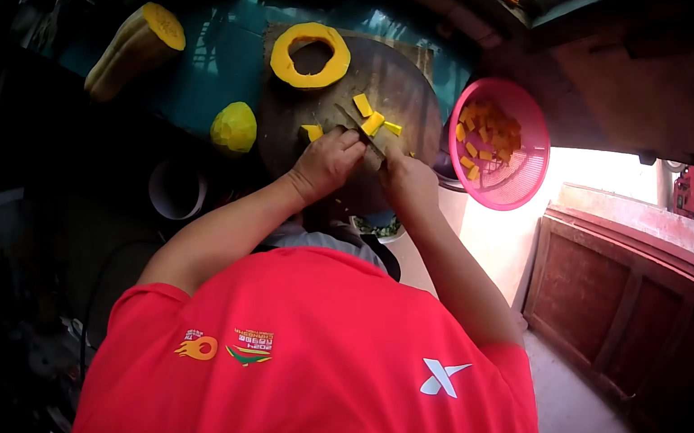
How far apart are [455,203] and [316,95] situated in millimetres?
1018

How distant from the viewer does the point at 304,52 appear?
437mm

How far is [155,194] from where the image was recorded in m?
0.896

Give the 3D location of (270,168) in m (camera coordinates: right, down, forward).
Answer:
(-0.137, -0.086, 0.480)

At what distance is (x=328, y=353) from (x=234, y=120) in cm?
40.0

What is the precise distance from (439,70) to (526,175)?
0.372 m

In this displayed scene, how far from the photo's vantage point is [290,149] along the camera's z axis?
0.474 metres

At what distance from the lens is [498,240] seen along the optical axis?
1.598 m

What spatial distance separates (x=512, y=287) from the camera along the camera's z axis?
1.497 meters

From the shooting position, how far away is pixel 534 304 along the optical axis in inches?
57.23

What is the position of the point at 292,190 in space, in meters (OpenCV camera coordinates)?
(-0.079, -0.038, 0.392)

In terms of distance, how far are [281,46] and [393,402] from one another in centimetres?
50.5

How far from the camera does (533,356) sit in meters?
1.330

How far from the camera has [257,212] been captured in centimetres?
35.0

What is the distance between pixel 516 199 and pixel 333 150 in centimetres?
51.2

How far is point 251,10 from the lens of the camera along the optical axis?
16.70 inches

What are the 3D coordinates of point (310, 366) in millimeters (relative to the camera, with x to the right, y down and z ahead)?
(-25, 106, 173)
